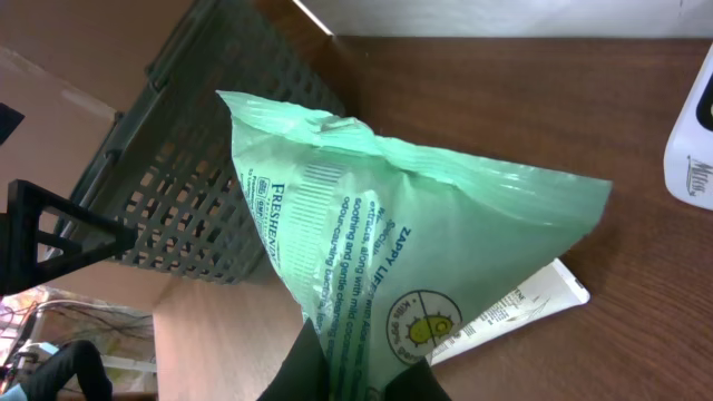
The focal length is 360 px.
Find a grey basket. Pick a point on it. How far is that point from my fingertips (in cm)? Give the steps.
Where the fingertips would meet: pixel (352, 332), depth ≈ 9.5 cm
Grey basket: pixel (157, 183), depth ≈ 44.1 cm
Forward = object depth − fingertip depth = 44.1 − 9.5 = 34.6 cm
Right of the fingertips ≈ -23.9 cm
Down from the fingertips ≈ -5.4 cm
Total distance = √(forward² + right² + down²) = √(34.6² + (-23.9)² + (-5.4)²) = 42.4 cm
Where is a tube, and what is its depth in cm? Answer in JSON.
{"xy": [550, 291], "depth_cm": 27.7}
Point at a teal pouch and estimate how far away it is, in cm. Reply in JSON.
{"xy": [409, 228], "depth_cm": 7.2}
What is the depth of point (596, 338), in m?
0.260
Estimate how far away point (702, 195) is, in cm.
23.9
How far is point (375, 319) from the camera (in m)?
0.068
